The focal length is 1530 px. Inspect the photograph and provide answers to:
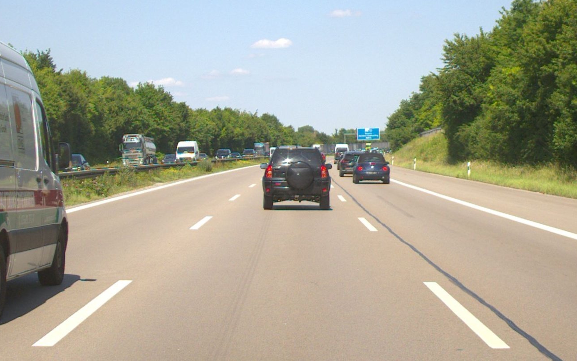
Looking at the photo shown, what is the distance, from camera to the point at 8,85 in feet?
45.1

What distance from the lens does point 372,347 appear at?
11920mm

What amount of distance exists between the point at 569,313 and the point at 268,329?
3.24 m

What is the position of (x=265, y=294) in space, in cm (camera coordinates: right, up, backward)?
(-24, -120, -1611)

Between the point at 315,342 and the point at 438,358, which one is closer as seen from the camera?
the point at 438,358

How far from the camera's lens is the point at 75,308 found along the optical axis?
1466cm

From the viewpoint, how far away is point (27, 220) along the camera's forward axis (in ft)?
46.6

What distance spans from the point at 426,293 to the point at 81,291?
3711 millimetres

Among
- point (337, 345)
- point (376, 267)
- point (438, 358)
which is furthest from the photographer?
point (376, 267)

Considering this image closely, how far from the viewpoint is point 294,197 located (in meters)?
38.6

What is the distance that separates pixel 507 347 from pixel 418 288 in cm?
501

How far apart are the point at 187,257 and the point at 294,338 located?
9.17m

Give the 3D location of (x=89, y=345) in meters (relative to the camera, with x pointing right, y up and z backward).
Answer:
(-1.56, -1.28, -11.95)

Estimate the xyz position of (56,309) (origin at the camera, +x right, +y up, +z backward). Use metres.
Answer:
(-2.22, -1.22, -14.58)

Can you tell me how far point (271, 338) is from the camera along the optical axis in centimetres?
1240

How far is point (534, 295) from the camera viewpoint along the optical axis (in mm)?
16398

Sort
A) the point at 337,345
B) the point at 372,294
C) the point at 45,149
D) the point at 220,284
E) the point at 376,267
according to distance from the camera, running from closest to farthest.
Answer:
1. the point at 337,345
2. the point at 45,149
3. the point at 372,294
4. the point at 220,284
5. the point at 376,267

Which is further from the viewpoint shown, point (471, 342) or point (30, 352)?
point (471, 342)

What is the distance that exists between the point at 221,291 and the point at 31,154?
2896 mm

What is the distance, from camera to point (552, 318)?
46.6 feet

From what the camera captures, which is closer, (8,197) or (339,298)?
(8,197)

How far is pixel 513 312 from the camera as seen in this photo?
14703mm

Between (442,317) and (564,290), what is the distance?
10.9 ft
